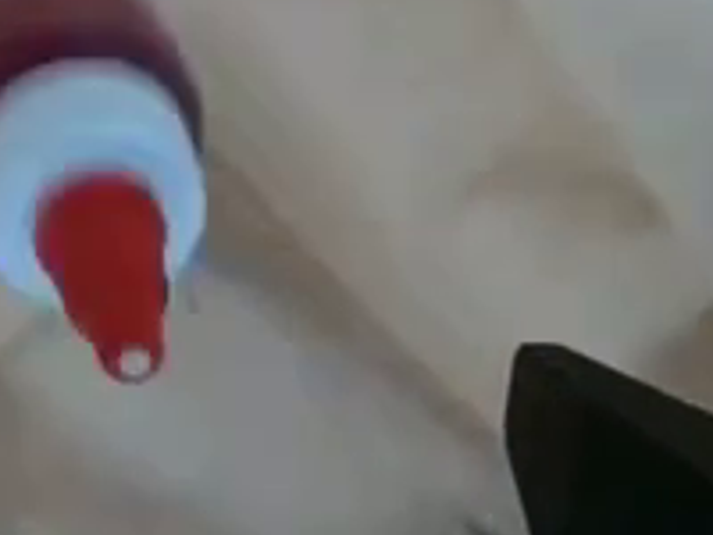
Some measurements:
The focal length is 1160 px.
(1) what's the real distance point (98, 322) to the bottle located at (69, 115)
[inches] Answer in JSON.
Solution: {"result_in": 1}
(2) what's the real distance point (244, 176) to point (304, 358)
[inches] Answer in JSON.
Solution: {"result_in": 2}
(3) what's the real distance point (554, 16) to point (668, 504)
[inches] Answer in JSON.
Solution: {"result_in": 7}
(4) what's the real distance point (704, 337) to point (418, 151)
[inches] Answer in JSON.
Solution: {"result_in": 4}
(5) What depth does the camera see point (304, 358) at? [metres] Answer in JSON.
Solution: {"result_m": 0.29}
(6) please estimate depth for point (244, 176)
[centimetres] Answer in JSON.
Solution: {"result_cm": 25}
